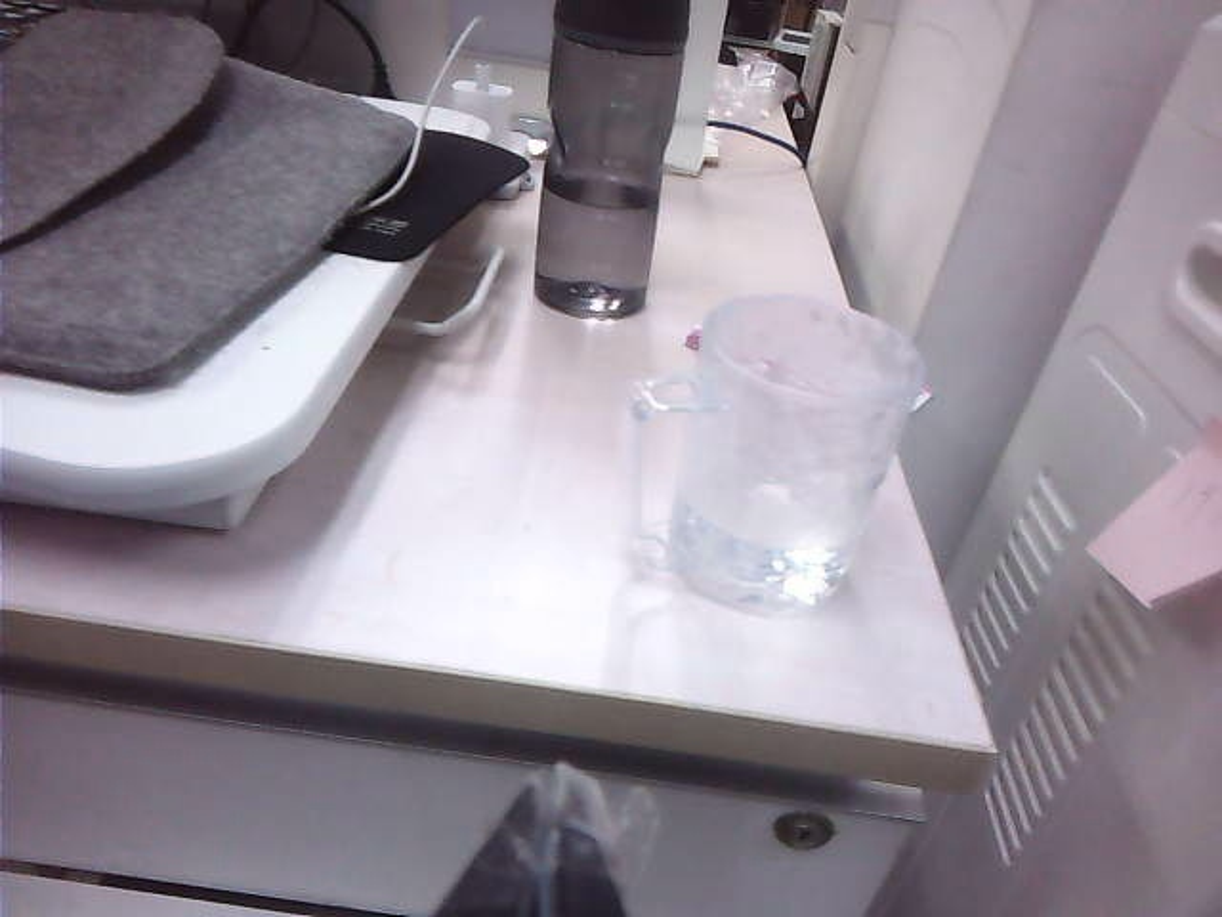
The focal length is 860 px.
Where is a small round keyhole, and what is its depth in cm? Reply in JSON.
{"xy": [804, 830], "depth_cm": 34.8}
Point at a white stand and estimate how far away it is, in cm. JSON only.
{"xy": [209, 413], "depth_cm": 29.3}
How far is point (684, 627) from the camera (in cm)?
32.0
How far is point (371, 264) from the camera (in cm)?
40.4
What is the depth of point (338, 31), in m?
0.681
